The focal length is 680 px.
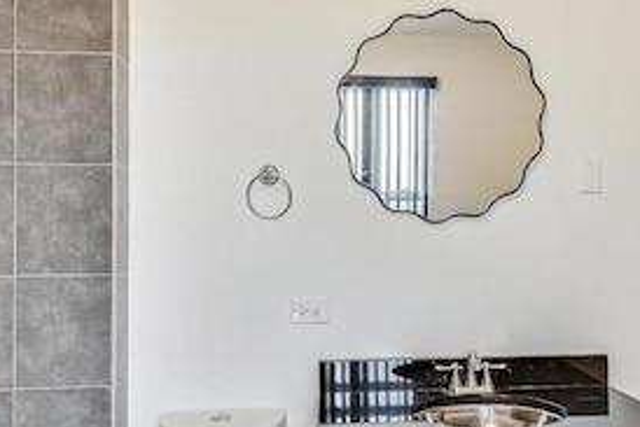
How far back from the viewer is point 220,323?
6.85 feet

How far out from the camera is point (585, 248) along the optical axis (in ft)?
6.93

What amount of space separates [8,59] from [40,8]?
17cm

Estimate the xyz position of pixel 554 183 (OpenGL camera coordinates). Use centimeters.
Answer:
(75, 9, -213)

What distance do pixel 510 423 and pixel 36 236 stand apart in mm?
1432

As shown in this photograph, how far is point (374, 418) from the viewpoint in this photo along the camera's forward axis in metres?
1.72

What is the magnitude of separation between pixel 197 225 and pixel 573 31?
1.33m

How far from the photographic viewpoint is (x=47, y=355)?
1.94 meters

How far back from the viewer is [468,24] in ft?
7.10

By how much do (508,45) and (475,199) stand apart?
0.50m

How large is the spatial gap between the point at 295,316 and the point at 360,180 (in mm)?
460

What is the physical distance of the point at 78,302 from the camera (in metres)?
1.95

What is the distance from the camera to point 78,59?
6.57ft

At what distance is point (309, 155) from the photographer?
2.12 metres

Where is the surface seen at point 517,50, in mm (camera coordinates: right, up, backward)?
(630, 510, -2153)

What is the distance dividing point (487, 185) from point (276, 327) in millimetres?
788

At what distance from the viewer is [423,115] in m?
2.13

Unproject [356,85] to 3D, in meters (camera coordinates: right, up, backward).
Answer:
(0.12, 0.39, -2.13)
